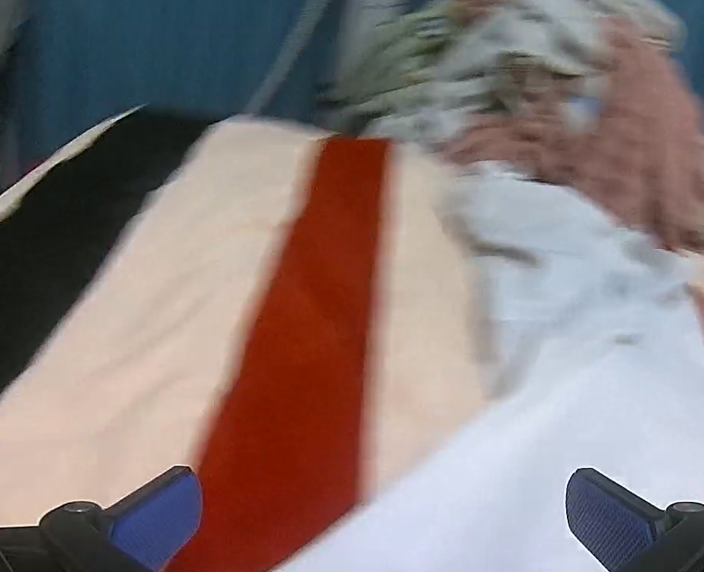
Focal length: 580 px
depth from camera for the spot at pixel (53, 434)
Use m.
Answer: 0.245 m
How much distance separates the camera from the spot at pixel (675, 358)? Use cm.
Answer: 44.4 cm
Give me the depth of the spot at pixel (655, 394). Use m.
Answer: 0.388 m
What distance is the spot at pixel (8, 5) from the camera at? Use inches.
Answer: 40.1 in
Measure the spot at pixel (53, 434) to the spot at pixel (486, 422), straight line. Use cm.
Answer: 24.1 cm
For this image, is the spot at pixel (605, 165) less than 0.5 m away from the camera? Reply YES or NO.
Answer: NO
